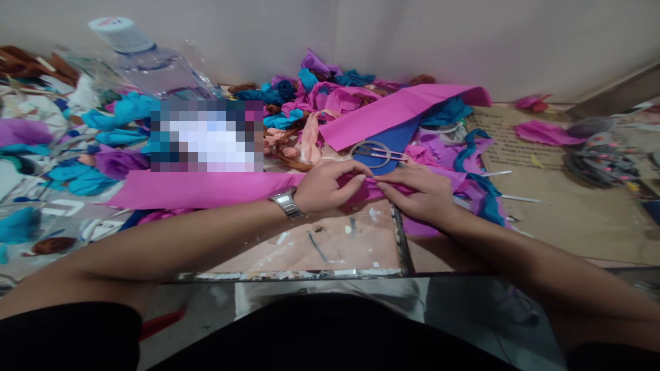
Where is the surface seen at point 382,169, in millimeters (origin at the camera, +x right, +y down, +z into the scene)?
(103, -49, 337)

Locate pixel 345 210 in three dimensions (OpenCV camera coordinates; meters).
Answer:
(0.024, 0.058, 0.301)

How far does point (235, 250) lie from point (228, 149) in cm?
20.8

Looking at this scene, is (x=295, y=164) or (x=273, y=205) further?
(x=295, y=164)

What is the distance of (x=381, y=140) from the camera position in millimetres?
355

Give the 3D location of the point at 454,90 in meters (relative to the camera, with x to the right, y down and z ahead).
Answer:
(0.262, -0.275, 0.349)

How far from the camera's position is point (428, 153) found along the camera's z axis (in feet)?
1.167

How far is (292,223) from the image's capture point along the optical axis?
11.07 inches

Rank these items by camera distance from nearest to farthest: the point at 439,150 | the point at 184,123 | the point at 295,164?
the point at 184,123, the point at 295,164, the point at 439,150

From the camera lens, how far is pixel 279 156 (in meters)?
0.335

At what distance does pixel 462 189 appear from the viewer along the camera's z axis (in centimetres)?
31.0

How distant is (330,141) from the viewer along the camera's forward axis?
0.344 meters

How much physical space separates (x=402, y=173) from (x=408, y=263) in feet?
0.639

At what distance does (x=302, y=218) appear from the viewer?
28.7cm

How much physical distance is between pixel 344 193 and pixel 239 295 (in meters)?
0.478

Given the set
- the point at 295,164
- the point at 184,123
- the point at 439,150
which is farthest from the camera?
the point at 439,150

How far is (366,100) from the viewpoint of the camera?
361 mm

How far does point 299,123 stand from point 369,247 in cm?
37.3

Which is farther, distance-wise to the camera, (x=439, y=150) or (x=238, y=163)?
(x=439, y=150)

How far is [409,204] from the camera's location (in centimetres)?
23.8

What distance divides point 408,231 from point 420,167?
15.2cm

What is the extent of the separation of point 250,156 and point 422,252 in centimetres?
36.1
